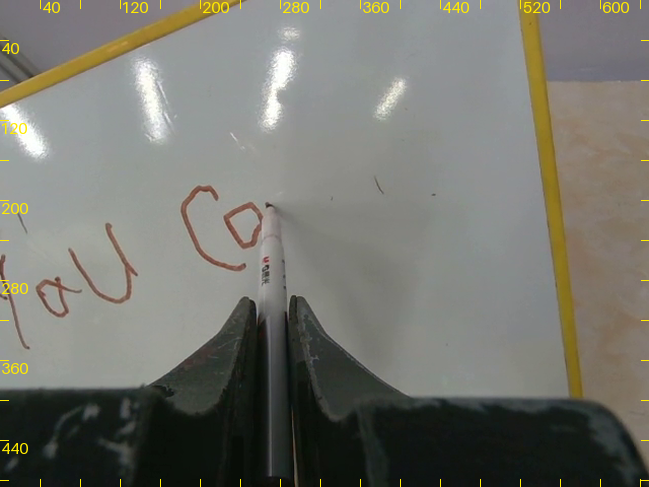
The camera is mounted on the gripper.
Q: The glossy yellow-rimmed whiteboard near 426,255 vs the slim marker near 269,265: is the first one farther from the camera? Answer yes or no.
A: yes
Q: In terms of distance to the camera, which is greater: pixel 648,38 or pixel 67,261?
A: Pixel 648,38 sits farther back.
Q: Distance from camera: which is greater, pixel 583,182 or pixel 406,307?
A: That would be pixel 583,182.
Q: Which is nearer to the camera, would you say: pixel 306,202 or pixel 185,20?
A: That would be pixel 185,20.
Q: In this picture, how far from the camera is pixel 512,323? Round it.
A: 9 inches from the camera.
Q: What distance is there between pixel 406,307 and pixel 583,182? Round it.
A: It comes to 9 inches.
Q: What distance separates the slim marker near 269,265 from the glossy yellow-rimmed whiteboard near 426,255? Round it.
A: Roughly 4 inches.
